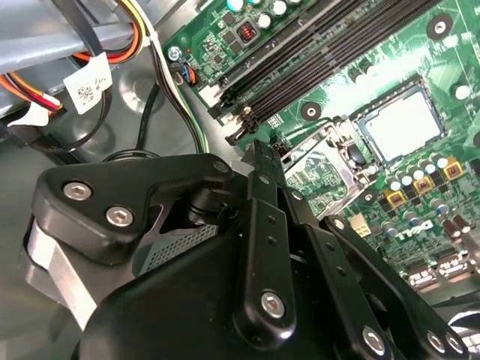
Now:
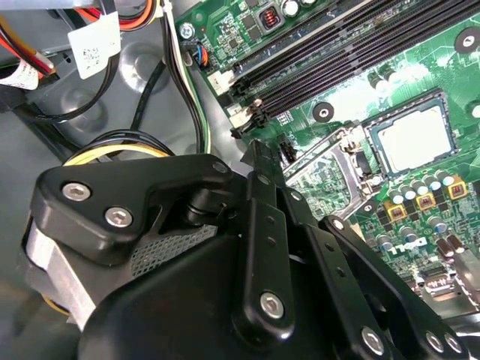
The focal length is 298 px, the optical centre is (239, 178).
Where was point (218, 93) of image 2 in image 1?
[210, 105]
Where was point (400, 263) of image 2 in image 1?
[410, 248]
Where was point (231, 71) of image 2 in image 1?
[217, 85]
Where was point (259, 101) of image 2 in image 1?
[248, 109]
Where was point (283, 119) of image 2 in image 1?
[274, 122]
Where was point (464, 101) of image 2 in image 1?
[446, 84]
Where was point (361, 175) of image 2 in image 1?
[354, 167]
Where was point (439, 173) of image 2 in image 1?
[433, 156]
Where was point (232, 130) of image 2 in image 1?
[227, 138]
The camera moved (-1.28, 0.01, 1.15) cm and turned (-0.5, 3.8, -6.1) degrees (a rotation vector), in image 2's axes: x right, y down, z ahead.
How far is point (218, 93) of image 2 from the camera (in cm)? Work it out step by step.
Match in image 1: (210, 105)
Lens distortion: small
Without the rotation = (210, 105) rotated by (0.5, -3.8, 6.1) degrees = (198, 98)
Shift in x = 198 - 218 = -20 px
Pixels from centre = 198 - 239 = -41 px
Depth = (focal length * move right - pixels from centre * move ahead) / shift = (298 * (-1.28) - (-41) * 1.15) / (-20) = (-381.44 - (-47.15)) / (-20) = -334.29 / (-20) = 16.7 cm
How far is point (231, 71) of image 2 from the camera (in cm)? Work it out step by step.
Match in image 1: (217, 85)
Lens distortion: small
Without the rotation = (217, 85) rotated by (0.5, -3.8, 6.1) degrees = (207, 79)
Shift in x = 207 - 231 = -24 px
Pixels from centre = 207 - 239 = -32 px
Depth = (focal length * move right - pixels from centre * move ahead) / shift = (298 * (-1.28) - (-32) * 1.15) / (-24) = (-381.44 - (-36.8)) / (-24) = -344.64 / (-24) = 14.4 cm
